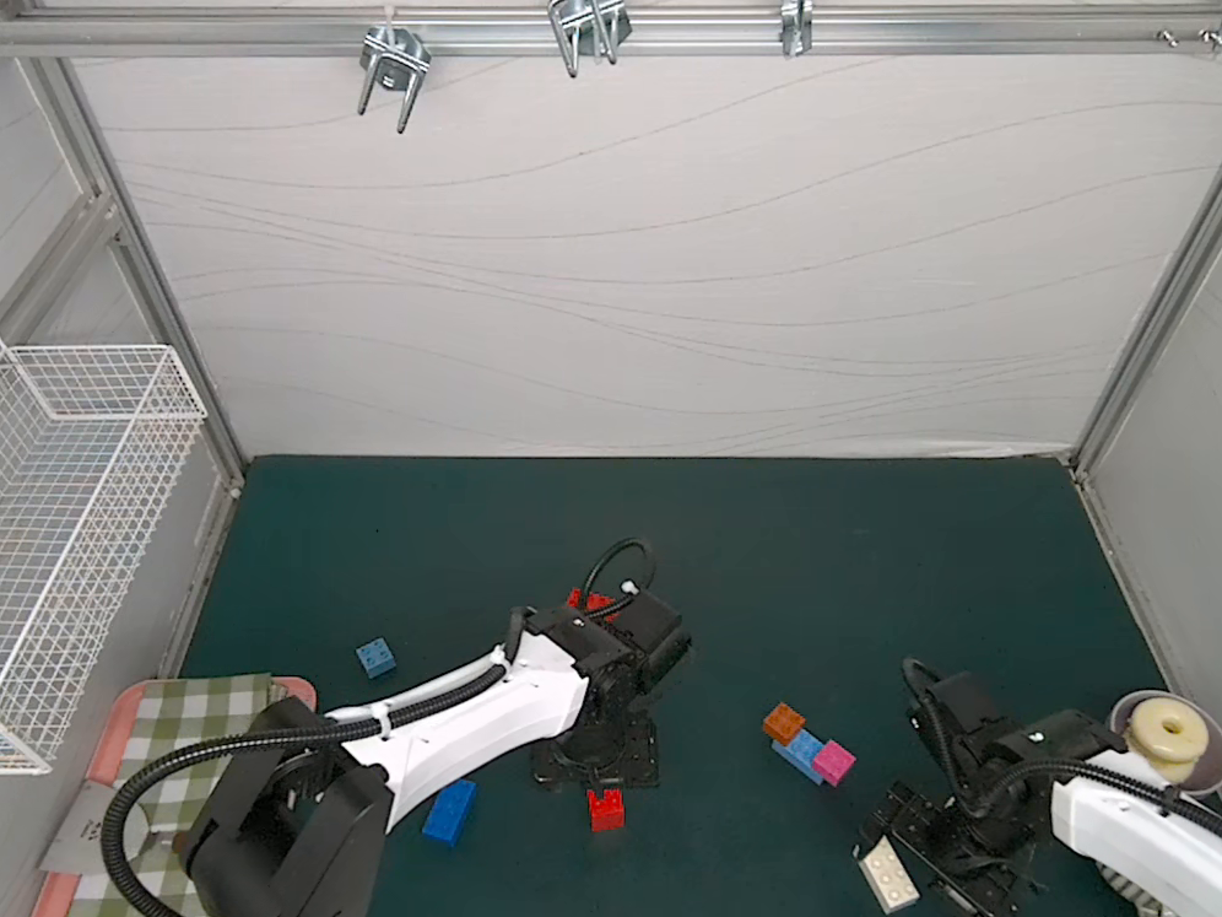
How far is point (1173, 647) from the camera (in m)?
1.107
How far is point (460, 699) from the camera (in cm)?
55.0
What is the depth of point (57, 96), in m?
0.853
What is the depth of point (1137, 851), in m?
0.541
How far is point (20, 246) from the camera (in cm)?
83.9
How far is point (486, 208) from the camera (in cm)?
98.4
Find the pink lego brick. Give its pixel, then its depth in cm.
(832, 761), 92.0 cm
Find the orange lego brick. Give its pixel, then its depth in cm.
(782, 723), 94.3 cm
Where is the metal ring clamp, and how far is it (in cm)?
(796, 26), 79.8 cm
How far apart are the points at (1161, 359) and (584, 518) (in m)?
0.747
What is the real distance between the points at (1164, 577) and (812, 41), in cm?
81.6
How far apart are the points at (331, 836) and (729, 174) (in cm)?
77.4
